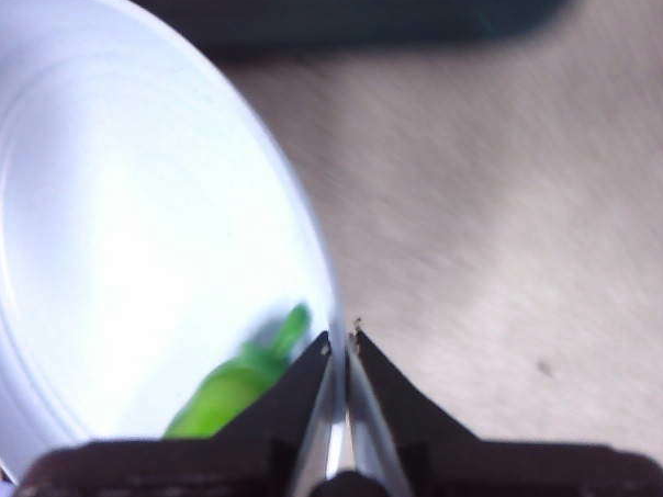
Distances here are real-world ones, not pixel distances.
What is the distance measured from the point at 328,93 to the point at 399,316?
106 millimetres

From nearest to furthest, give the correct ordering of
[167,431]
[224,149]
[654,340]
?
[224,149] < [167,431] < [654,340]

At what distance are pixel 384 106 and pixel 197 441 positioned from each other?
180 mm

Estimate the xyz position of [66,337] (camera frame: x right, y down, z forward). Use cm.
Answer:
(-10.1, 3.4, 19.3)

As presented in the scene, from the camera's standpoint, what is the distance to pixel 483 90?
19.7 cm

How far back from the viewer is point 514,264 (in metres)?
0.203

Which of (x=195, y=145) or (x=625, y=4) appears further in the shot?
(x=625, y=4)

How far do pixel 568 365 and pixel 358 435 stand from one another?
0.427 feet

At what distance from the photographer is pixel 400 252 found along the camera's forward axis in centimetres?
22.0

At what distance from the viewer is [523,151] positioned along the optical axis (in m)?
0.195

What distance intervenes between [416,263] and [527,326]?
52 mm

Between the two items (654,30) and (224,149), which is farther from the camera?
(654,30)

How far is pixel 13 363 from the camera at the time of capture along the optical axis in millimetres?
196

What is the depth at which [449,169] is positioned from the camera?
0.207m

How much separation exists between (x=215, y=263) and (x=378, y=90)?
0.352 ft

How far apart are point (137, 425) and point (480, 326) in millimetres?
142

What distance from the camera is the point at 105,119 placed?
158 mm

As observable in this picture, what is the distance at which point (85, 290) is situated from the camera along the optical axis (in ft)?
0.609

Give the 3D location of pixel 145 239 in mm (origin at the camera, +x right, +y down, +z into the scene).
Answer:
(-63, -3, 169)

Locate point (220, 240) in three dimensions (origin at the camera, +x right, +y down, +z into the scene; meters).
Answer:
(-0.035, -0.002, 0.156)

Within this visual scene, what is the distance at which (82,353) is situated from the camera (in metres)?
0.191

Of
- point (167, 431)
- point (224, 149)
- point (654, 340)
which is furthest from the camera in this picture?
point (654, 340)

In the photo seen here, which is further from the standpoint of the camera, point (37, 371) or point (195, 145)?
point (37, 371)
